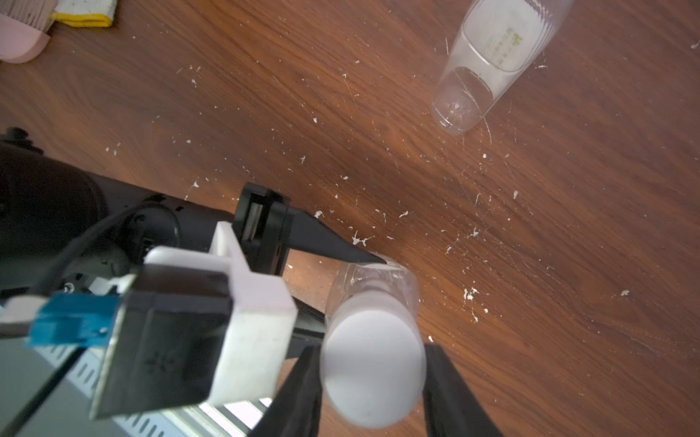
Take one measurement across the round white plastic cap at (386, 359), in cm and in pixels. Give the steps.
Physical size ~ 3.5 cm
Edge pixels: (320, 359), (425, 359)
Size in the image = 425 - 320 = 105 px
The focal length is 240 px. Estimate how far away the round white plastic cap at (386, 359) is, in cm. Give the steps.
Distance = focal length * physical size / size in the image = 240 * 3.5 / 105 = 8.0 cm
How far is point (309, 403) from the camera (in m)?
0.07
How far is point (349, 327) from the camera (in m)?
0.08
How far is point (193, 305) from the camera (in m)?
0.07
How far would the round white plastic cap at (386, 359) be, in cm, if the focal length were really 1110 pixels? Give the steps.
Distance = focal length * physical size / size in the image = 1110 * 3.5 / 105 = 37.0 cm
